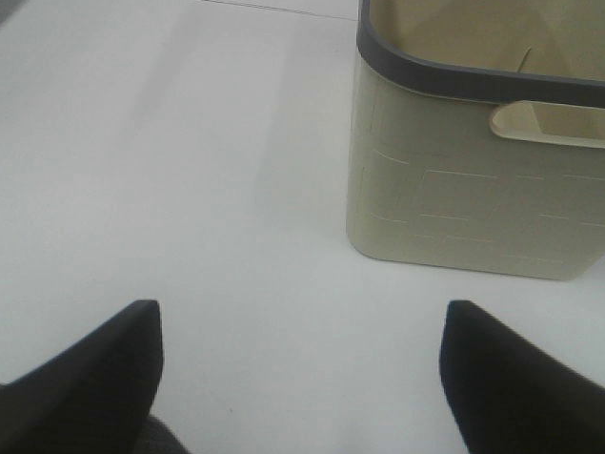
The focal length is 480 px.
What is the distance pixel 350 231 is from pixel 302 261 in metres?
0.051

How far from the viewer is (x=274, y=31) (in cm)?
65.6

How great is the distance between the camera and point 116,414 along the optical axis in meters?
0.095

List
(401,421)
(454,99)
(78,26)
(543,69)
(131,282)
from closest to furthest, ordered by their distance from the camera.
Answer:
(454,99), (401,421), (131,282), (543,69), (78,26)

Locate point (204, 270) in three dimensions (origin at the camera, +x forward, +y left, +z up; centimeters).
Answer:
(41.7, 8.5, -3.8)

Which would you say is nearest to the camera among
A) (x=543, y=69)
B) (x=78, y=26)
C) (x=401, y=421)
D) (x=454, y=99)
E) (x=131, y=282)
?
(x=454, y=99)

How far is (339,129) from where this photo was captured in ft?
1.766

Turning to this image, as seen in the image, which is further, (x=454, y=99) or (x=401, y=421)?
(x=401, y=421)

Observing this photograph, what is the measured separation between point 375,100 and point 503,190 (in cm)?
11.2

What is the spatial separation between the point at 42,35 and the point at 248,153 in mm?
350

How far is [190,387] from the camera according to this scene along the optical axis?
355mm

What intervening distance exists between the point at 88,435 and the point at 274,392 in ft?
0.941

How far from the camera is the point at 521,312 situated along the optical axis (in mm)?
407

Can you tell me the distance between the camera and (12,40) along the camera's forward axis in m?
0.613

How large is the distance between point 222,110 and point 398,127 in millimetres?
308

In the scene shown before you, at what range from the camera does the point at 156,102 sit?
0.551 m

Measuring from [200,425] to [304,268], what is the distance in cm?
15.0

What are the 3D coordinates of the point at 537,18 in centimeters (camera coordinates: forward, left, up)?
(53.3, -26.4, 23.4)

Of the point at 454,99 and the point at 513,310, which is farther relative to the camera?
the point at 513,310

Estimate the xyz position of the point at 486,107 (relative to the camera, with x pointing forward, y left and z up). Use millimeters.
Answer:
(264, -102, 66)

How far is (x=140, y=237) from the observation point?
43.4cm

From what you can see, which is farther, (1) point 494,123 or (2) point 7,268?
(2) point 7,268

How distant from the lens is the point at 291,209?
46.4 centimetres
